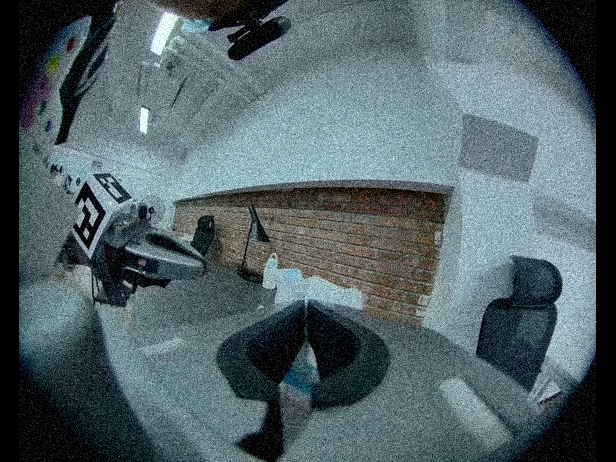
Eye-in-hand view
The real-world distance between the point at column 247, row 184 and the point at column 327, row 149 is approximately 28.3 in.
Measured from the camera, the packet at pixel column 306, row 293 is 4.6 in away.
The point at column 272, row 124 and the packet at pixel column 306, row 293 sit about 57.1 in from each other.
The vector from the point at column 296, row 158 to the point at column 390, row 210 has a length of 25.9 in.
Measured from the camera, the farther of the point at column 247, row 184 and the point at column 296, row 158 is the point at column 247, row 184.
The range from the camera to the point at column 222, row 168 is 56.7 in.
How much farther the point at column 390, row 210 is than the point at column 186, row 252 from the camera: 20.5 in.
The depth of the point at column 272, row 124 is 42.4 in.
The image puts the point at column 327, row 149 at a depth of 29.7 in.
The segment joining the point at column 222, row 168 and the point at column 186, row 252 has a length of 67.9 in.
